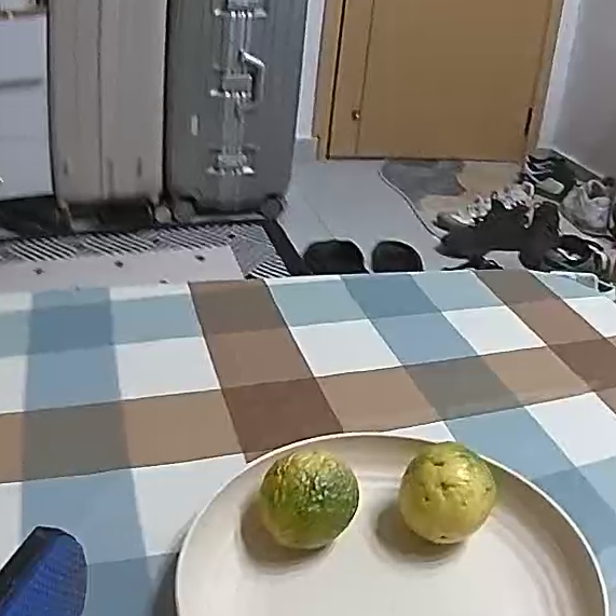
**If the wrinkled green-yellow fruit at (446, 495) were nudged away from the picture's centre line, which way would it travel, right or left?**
Right.

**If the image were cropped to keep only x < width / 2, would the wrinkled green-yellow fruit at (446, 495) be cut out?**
Yes.

